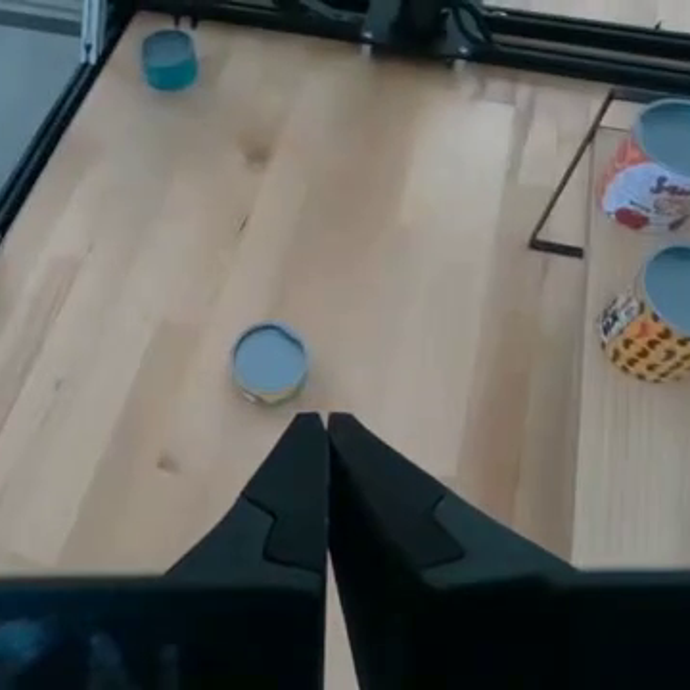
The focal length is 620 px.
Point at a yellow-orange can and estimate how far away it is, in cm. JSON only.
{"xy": [267, 361], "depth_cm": 52.2}
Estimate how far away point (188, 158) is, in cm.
66.4
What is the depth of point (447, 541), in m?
0.063
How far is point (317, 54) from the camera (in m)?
0.728
